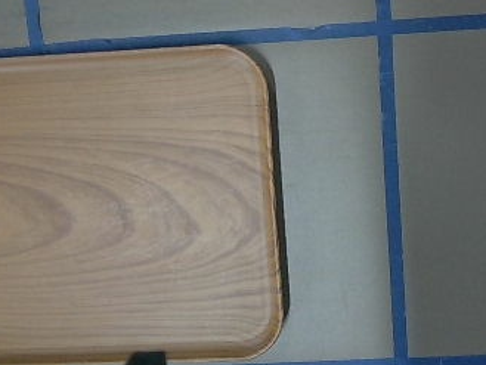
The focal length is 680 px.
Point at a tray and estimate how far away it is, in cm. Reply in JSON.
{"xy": [65, 209], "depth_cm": 49.4}
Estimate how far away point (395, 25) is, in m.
0.468
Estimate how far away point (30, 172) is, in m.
0.492
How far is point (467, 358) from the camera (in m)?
0.493
